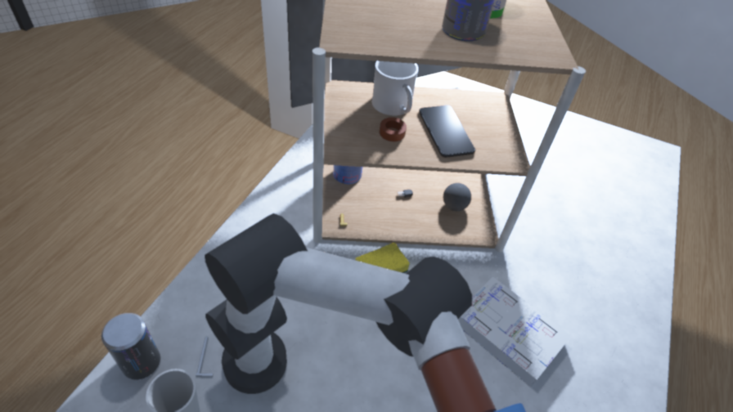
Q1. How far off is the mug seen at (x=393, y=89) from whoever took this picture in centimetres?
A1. 100.5

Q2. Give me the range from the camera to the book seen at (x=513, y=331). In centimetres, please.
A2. 96.4

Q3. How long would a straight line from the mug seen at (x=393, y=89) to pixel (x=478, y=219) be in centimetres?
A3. 38.0

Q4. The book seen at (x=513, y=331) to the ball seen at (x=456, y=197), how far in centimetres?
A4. 32.6

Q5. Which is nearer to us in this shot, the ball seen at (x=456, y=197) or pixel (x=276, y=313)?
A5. pixel (x=276, y=313)

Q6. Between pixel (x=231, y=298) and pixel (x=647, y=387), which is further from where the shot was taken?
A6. pixel (x=647, y=387)

